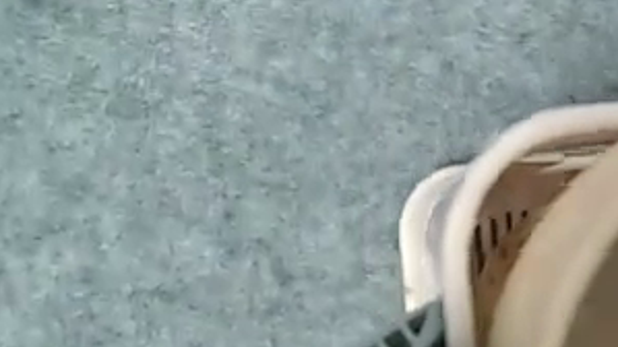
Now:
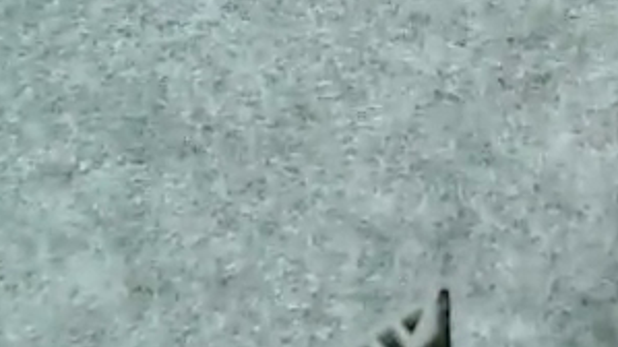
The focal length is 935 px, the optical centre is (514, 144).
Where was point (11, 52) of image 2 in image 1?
out of view
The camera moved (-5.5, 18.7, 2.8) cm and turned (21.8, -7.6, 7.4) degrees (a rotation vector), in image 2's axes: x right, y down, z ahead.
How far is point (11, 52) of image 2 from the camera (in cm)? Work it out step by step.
Same point in image 1: out of view, so can't triangulate
Depth: about 19.3 cm
